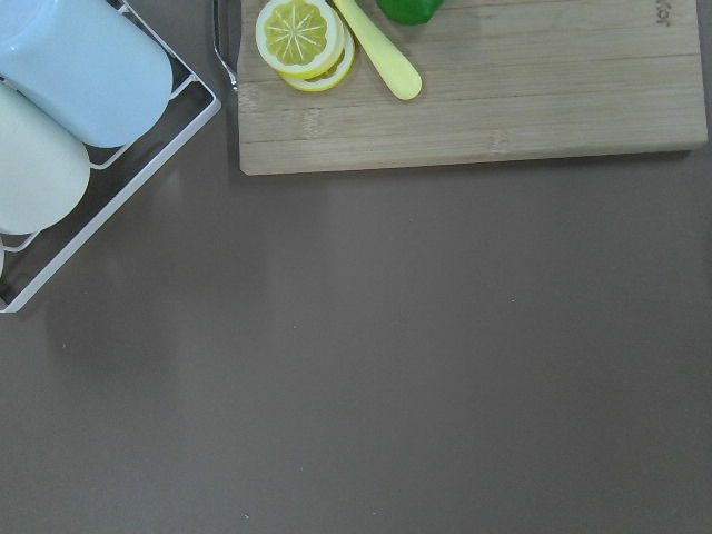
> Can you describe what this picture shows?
A plain grey-brown surface is seen from above, with a wooden board holding lemon slices, a yellow-green handle and something green at the top, and pale blue and off-white cups on a rack at the upper left.
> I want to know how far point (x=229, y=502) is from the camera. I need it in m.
0.379
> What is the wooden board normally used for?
Cutting food on
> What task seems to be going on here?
No action is clearly under way, though the scene looks set up for a kitchen task.
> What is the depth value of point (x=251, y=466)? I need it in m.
0.380
